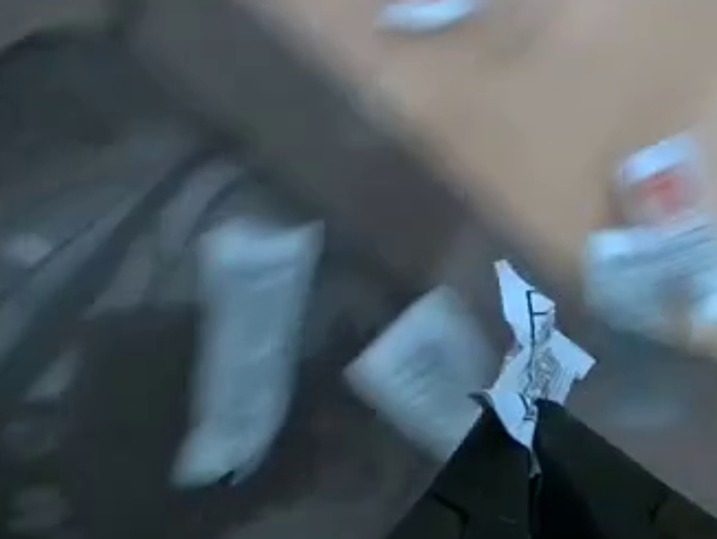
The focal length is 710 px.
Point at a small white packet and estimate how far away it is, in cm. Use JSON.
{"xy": [258, 258], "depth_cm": 18.0}
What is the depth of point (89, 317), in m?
0.168
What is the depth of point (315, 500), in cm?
18.4
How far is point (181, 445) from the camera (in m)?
0.173
